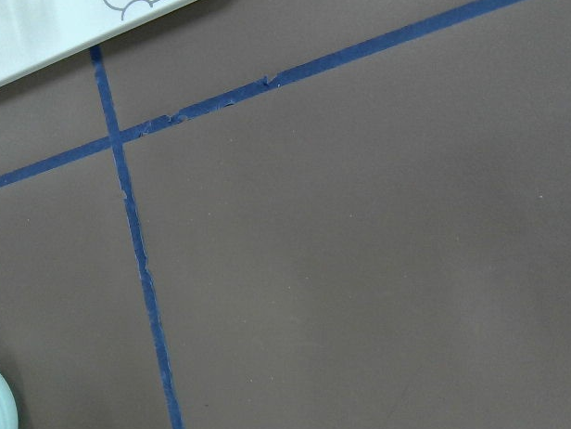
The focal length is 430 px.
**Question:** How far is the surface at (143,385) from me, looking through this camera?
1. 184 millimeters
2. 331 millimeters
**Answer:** 2

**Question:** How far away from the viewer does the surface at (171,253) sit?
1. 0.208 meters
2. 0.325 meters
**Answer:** 2

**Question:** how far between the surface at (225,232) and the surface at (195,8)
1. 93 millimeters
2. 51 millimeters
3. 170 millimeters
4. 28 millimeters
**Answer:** 3

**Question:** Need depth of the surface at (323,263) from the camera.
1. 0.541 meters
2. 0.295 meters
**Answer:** 2

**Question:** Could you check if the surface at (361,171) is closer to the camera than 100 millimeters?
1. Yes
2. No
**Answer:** 2

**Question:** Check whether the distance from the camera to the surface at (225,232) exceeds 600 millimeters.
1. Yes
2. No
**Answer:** 2

